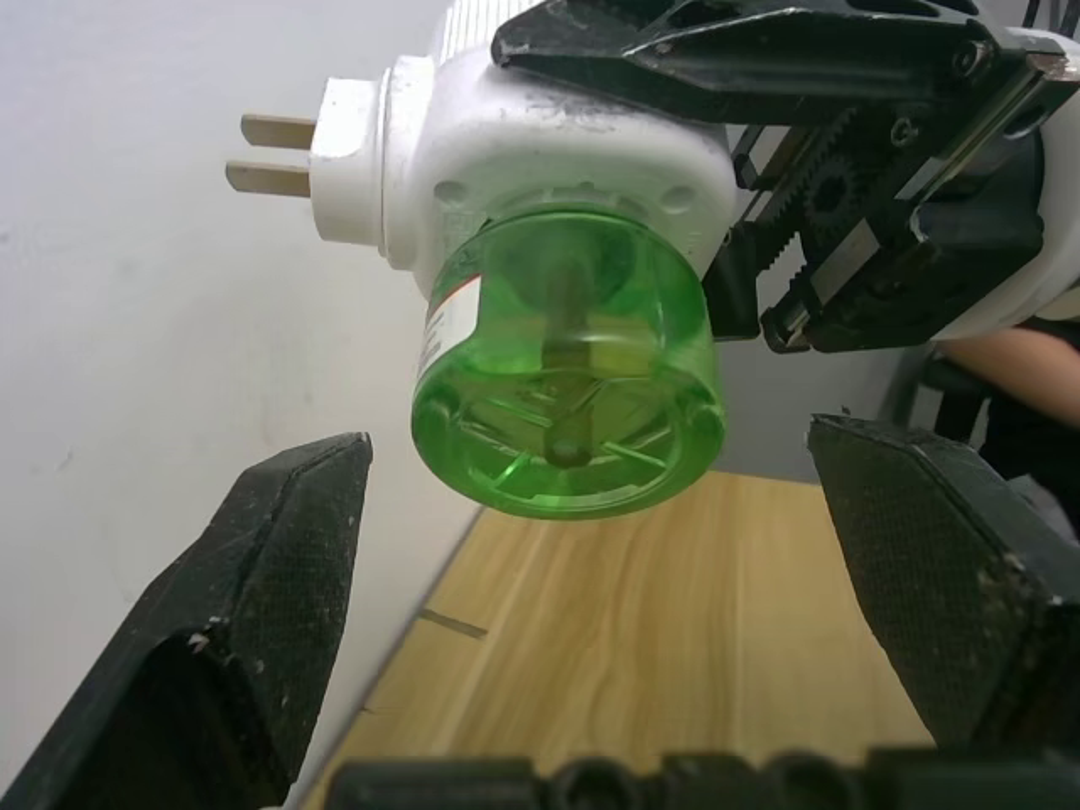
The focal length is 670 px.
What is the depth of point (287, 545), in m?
0.07
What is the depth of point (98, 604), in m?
0.19
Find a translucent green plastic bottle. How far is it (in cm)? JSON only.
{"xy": [567, 397], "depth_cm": 9.6}
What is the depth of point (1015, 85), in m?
0.09
